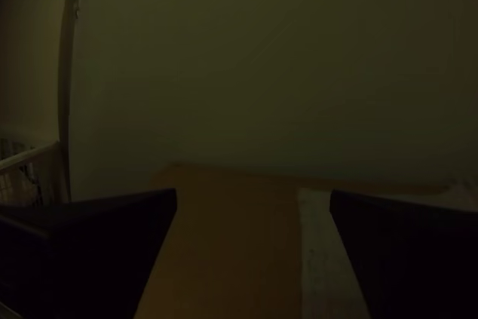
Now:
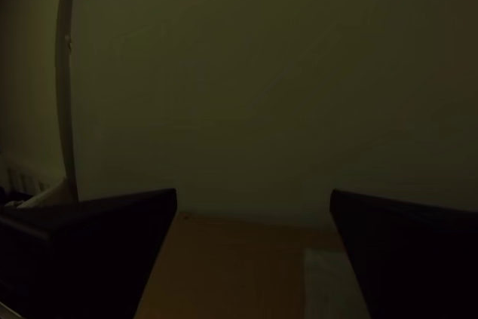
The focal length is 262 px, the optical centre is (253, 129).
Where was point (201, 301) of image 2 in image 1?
[189, 222]
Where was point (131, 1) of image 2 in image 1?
out of view
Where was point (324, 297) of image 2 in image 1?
[321, 223]
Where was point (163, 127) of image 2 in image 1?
[161, 79]
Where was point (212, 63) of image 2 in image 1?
[209, 19]
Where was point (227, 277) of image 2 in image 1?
[217, 205]
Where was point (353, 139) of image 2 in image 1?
[339, 86]
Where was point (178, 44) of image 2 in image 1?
[179, 4]
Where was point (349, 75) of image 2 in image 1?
[332, 28]
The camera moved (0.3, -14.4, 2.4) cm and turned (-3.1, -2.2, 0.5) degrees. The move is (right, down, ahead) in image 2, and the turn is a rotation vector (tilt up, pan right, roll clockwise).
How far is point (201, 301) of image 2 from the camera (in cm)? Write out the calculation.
Same point in image 1: (189, 222)
Lens distortion: too large to triangulate
Depth ≈ 31.9 cm
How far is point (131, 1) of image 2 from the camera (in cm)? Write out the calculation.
Same point in image 1: out of view, so can't triangulate
Depth ≈ 49.8 cm
